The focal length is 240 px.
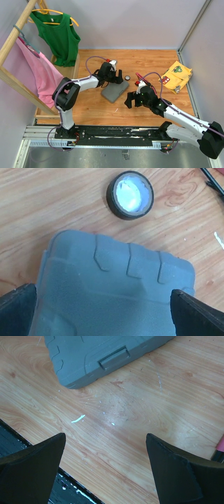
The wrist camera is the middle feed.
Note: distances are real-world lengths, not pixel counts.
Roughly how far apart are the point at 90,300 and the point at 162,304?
5.6cm

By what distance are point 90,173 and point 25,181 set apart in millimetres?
56

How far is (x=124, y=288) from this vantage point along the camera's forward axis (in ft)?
0.542

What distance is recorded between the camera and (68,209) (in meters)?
0.202

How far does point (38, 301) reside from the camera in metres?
0.149

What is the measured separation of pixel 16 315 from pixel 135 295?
0.275 ft

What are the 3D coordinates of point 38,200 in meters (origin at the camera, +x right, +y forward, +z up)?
(-0.060, 0.192, 0.042)

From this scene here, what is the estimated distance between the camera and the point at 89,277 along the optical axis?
15.6cm

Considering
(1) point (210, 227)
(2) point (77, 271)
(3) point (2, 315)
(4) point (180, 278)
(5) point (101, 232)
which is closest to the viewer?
(3) point (2, 315)

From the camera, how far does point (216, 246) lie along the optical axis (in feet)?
0.859

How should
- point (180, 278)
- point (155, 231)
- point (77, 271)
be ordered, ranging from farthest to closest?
1. point (155, 231)
2. point (180, 278)
3. point (77, 271)

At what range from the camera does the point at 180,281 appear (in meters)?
0.183

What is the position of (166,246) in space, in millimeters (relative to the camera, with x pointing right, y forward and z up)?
(54, 237, 6)

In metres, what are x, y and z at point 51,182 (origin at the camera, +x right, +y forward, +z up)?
(-0.051, 0.197, 0.058)

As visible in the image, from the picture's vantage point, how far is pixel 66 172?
0.202 m

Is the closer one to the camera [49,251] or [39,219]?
[49,251]

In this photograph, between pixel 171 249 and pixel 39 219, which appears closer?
pixel 39 219

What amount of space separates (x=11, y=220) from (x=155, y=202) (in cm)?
13.3

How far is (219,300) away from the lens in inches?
10.26

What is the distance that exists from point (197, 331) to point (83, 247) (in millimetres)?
86

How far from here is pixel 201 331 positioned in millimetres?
101

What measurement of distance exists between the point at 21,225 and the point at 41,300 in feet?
0.230

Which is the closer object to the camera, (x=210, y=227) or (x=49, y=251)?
(x=49, y=251)
